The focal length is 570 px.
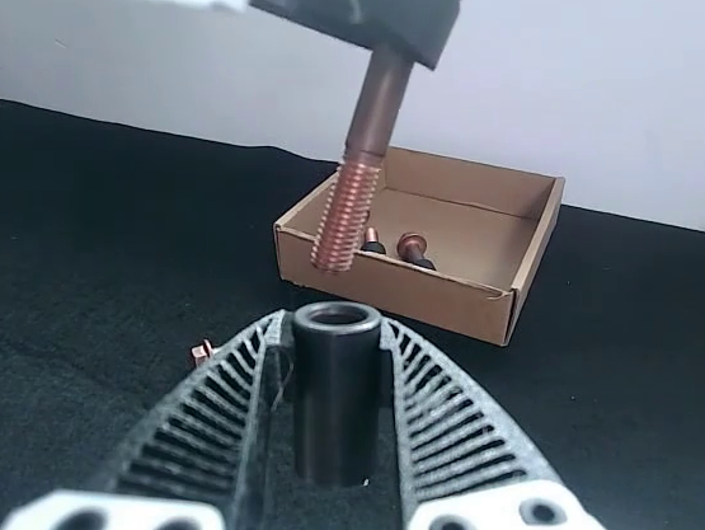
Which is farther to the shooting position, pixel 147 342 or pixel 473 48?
pixel 473 48

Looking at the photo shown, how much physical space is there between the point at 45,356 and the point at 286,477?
6.35 inches

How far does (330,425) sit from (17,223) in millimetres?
418

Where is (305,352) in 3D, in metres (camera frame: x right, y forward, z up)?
(-0.010, 0.123, -0.019)

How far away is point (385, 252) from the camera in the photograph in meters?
0.387

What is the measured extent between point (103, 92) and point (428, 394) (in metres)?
0.614

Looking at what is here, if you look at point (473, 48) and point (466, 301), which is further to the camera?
point (473, 48)

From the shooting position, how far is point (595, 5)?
1.255ft

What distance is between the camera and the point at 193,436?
0.312 feet

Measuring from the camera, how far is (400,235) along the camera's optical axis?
0.429 metres

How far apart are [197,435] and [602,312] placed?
314mm

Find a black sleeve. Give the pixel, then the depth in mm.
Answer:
[334, 390], 123 mm

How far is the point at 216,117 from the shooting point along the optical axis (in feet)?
1.867

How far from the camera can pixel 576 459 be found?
0.262 meters

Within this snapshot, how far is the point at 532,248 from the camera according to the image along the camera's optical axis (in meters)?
0.344

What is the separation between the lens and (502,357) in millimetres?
319

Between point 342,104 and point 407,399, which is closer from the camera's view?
point 407,399

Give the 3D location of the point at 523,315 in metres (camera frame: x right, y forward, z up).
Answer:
(0.106, 0.351, -0.031)
